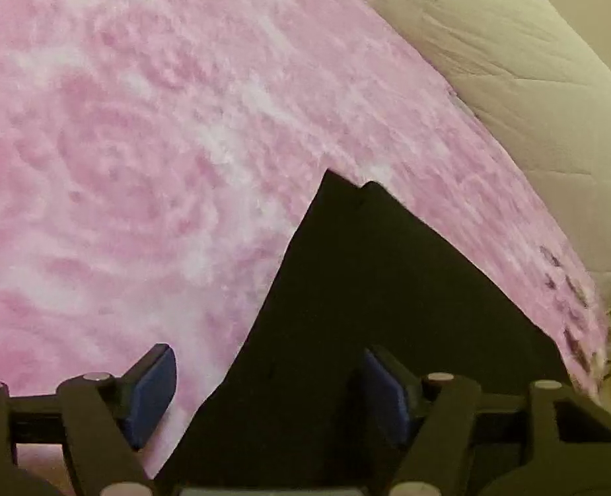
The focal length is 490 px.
Of the pink rose-patterned fleece blanket seen at (x=17, y=111) and the mattress seen at (x=512, y=32), which is a longer way from the camera? Answer: The mattress.
is the camera less than 20 centimeters away from the spot at pixel (x=314, y=98) Answer: No.
i need the depth for the spot at pixel (x=285, y=157)
Give it in cm. Answer: Approx. 32.0 centimeters.
From the camera's point of view, is the spot at pixel (x=133, y=294) or the spot at pixel (x=61, y=69) farther away? Answer: The spot at pixel (x=61, y=69).
Guess how far the spot at pixel (x=575, y=8) is from the lens. Give it in cm. Answer: Approx. 75.1 centimeters.
